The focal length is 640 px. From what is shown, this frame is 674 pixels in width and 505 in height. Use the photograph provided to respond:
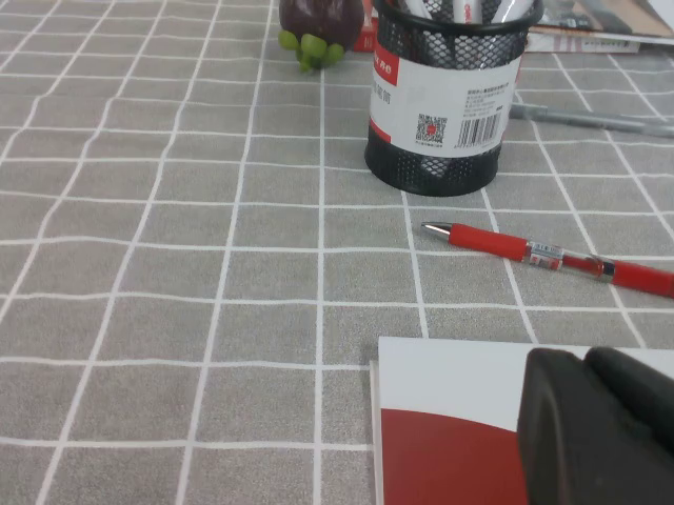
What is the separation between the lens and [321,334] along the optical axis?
0.294 metres

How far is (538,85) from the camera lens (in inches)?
19.52

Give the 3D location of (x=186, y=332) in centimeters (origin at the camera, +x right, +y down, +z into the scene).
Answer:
(-6.5, 3.3, 29.2)

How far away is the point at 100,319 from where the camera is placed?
29.6cm

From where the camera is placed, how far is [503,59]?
0.332 metres

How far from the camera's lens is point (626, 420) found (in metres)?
0.086

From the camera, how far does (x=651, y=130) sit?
44.2 centimetres

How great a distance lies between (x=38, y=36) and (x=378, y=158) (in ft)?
1.083

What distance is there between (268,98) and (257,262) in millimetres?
183

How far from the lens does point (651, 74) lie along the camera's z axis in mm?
515

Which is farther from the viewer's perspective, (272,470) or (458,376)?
(458,376)

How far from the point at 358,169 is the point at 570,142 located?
0.486 ft

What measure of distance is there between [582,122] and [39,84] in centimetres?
38.7

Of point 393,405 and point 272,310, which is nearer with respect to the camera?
point 393,405

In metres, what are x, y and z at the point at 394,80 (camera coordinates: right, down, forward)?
(0.035, -0.099, 0.348)

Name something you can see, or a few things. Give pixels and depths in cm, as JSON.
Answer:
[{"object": "holder", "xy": [448, 105], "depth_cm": 34.2}, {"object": "pen", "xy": [548, 254], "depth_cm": 33.2}]

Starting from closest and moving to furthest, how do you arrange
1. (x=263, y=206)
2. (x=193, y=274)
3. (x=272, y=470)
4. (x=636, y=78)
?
(x=272, y=470), (x=193, y=274), (x=263, y=206), (x=636, y=78)

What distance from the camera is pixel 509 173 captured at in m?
0.400
